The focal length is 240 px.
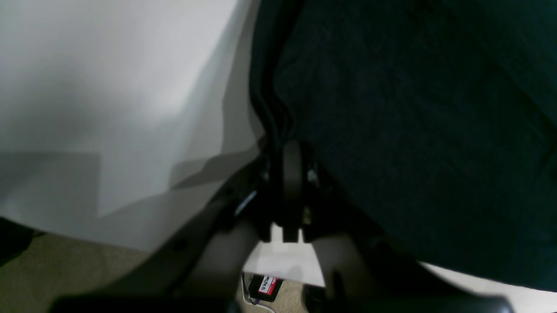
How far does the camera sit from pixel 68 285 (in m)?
0.70

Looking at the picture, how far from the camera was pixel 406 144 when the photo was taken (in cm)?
14.3

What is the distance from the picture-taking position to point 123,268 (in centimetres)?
72.4
